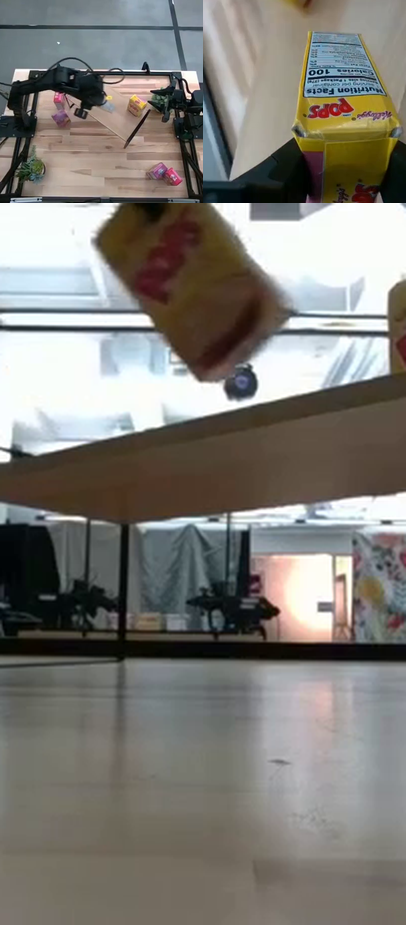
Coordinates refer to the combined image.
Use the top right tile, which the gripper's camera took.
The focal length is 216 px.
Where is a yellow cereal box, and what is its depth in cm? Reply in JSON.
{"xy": [342, 86], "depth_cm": 9.1}
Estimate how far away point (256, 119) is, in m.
0.293
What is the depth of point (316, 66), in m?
0.106
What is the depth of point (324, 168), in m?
0.079
